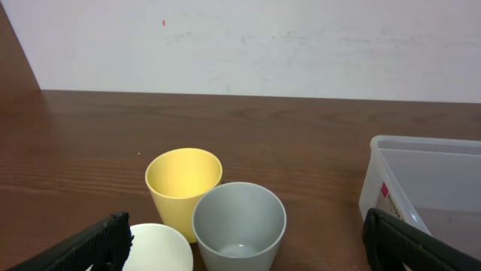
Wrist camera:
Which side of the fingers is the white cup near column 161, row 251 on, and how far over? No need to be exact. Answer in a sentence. Lining my fingers up with the white cup near column 161, row 251 takes a sideways move of 6cm to the left.
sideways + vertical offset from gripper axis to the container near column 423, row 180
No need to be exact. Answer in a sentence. The alignment correction needed for the container near column 423, row 180 in gripper coordinates is 22cm to the right and 11cm down.
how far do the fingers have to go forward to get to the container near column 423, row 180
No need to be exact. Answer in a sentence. In the pointing direction, the distance still to close between the jaws and the container near column 423, row 180 is 17cm.
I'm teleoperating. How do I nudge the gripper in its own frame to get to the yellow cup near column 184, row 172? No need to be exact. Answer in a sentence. The TCP reaches the yellow cup near column 184, row 172 after a tool-frame translation of 7cm to the left, 9cm down and 16cm forward.
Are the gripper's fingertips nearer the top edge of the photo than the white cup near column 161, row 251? Yes.
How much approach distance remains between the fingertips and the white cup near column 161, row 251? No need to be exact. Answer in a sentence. For the fingertips to be even with the white cup near column 161, row 251, the arm must advance 6cm.
